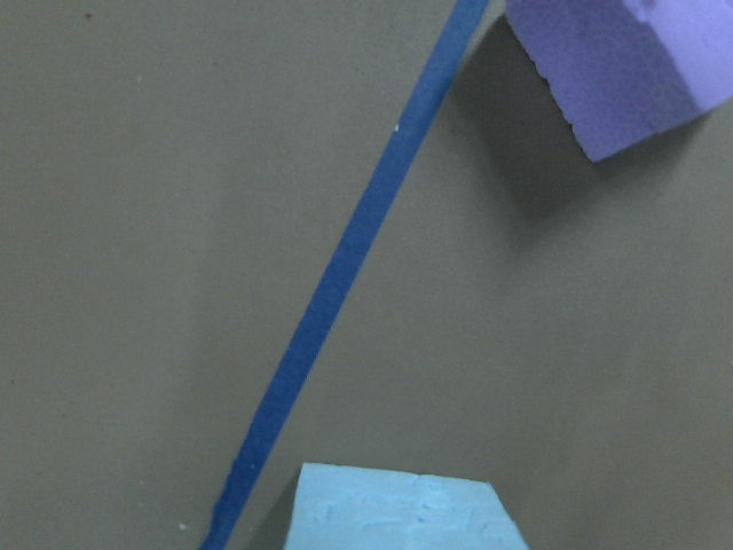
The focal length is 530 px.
Okay, the spot at pixel (686, 46) versus the spot at pixel (614, 463): which one's closer to the camera?
Answer:
The spot at pixel (686, 46)
depth from camera for the spot at pixel (534, 512)
I need it in cm.
Answer:
~17.6cm
What depth would a depth sensor at the camera report for the spot at pixel (419, 215)? I need it in cm.
Answer:
~17.3cm
Looking at this photo, what's the depth of the spot at pixel (144, 389)? I need it in cm.
Answer:
~17.2cm
Along the viewing direction, how far away is the spot at pixel (338, 173)? I need it in cm.
Answer:
~17.2cm
Could you estimate how far the spot at pixel (144, 245) is from the camera? I need it in cm.
Answer:
~17.1cm
The spot at pixel (144, 389) and the spot at pixel (419, 215): distance? I need it in cm.
Answer:
~10.6cm
Roughly how far is the spot at pixel (614, 463) from the spot at pixel (686, 46) in the actual scene? I need it in cm.
Answer:
~13.0cm
